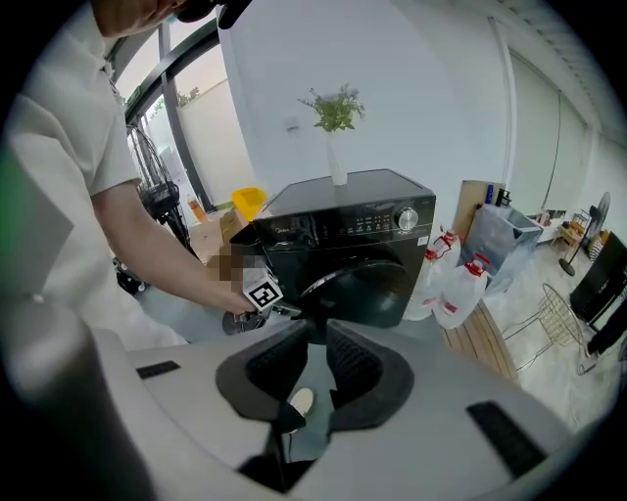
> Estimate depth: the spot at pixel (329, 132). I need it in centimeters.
45.8 centimeters.
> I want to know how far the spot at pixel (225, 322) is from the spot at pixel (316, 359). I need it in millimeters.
Roughly 824 millimeters.
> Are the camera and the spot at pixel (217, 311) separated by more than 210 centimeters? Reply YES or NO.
NO
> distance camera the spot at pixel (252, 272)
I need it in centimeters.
The depth is 31.9 centimeters.
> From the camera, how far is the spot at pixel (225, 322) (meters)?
Looks like 1.079 meters.
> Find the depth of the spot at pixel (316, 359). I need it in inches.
Roughly 31.6 inches.
